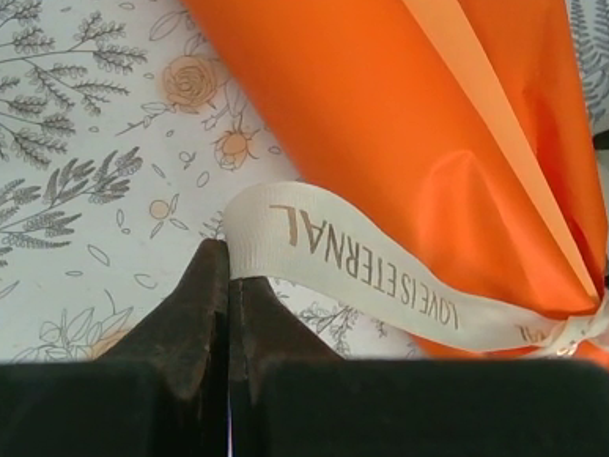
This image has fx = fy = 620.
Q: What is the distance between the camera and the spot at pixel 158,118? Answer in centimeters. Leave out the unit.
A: 29.0
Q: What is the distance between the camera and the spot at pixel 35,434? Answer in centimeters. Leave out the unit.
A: 3.1
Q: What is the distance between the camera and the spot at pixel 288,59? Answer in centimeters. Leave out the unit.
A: 25.5
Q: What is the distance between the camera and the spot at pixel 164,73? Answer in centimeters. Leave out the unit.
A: 29.2
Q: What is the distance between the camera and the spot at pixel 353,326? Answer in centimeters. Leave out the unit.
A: 31.7
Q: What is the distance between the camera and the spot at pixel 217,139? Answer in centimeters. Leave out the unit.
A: 29.9
